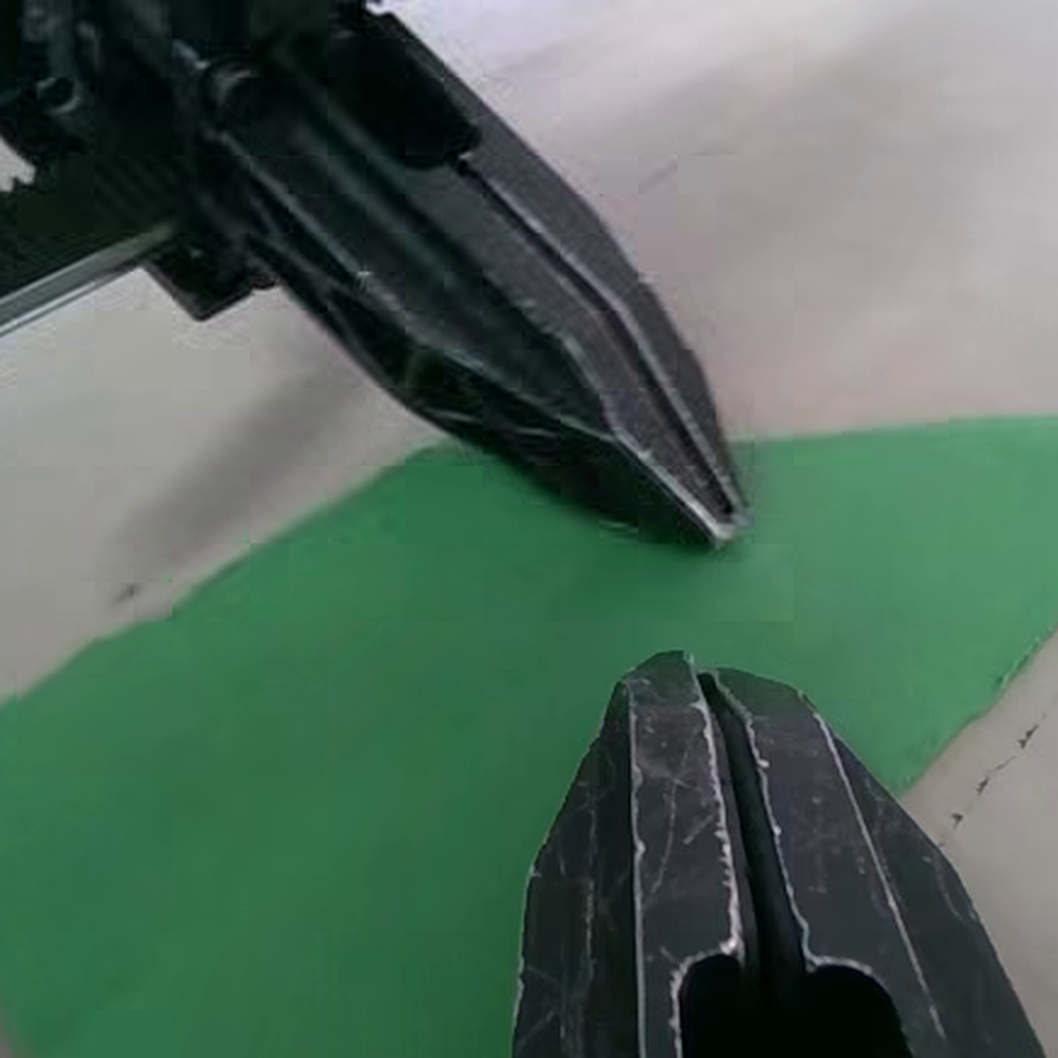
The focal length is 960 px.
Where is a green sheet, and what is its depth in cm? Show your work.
Position in the image: (348, 704)
Edges: (7, 1031), (1050, 415)
Apparent span = sqrt((1050 - 7)**2 + (1031 - 415)**2) = 1211 px
Physical span ~ 13.5 cm
Depth = focal length * physical span / apparent span = 960 * 13.5 / 1211 = 10.7 cm
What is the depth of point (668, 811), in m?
0.067
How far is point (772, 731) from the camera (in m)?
0.075
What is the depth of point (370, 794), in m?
0.102
